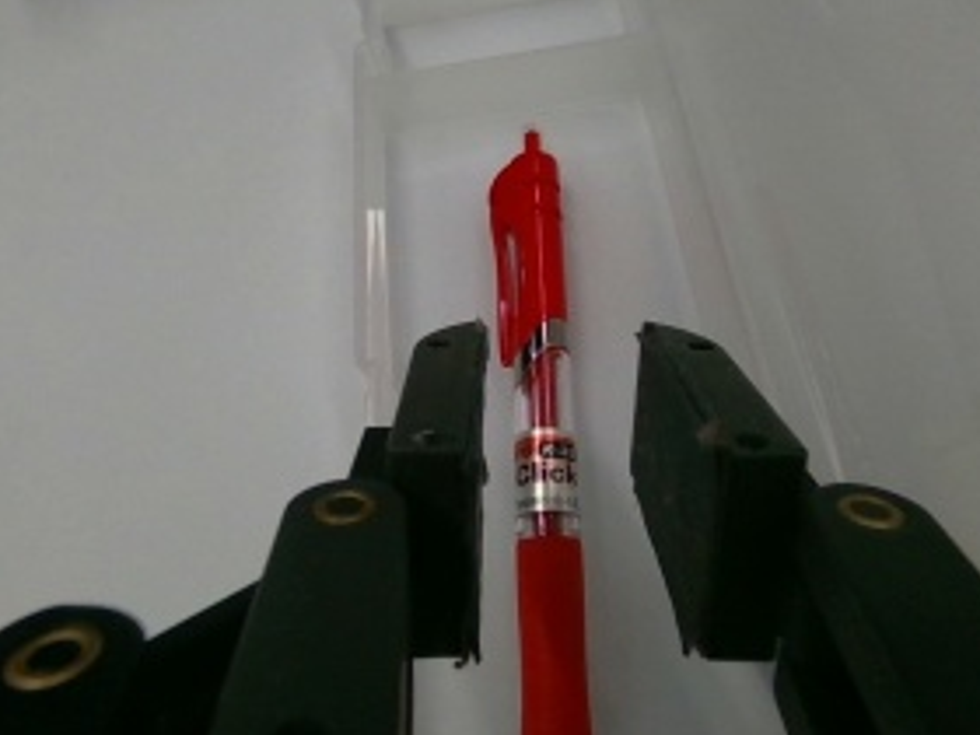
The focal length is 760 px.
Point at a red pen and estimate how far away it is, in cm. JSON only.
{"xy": [526, 187], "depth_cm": 16.5}
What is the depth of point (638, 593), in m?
0.136
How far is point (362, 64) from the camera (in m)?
0.201
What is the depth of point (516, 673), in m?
0.132
